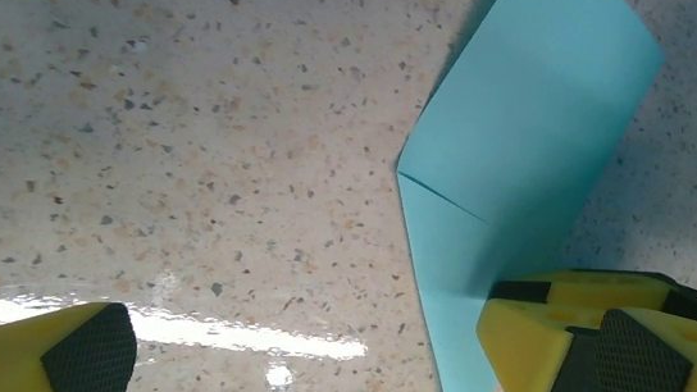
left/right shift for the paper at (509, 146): 0.055 metres to the right.
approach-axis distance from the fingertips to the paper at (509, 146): 0.105 metres.
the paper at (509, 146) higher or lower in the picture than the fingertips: Higher.
